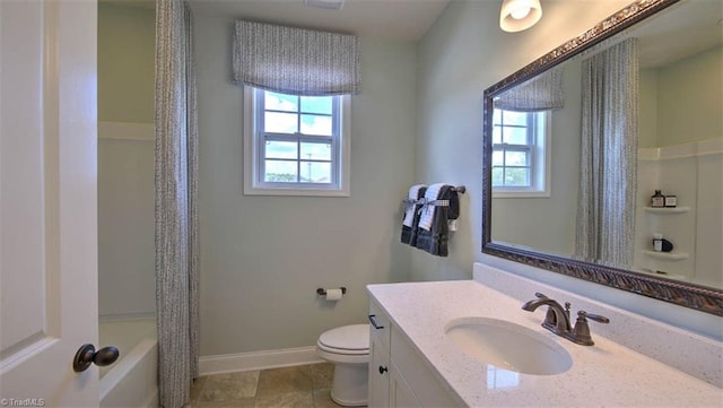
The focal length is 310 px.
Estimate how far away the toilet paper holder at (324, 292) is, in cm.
237.3
